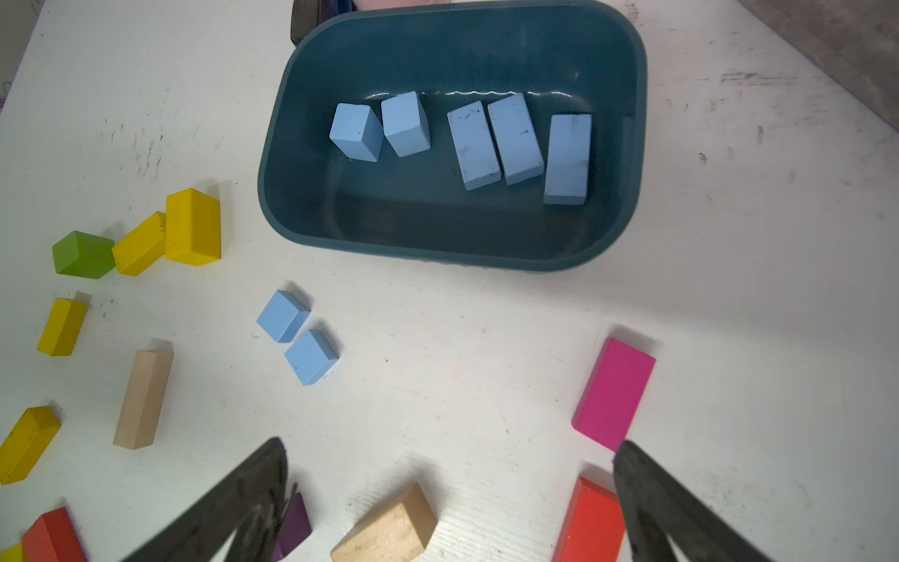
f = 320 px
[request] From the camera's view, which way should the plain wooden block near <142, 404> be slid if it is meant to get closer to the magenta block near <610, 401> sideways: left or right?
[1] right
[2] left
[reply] [1]
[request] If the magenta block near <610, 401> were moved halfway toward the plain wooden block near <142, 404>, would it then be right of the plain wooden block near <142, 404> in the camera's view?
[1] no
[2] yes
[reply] [2]
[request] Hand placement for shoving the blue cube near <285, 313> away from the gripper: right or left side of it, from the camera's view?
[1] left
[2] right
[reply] [2]
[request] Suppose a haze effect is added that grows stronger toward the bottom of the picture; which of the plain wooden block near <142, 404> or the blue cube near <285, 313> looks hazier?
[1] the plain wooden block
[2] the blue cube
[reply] [1]
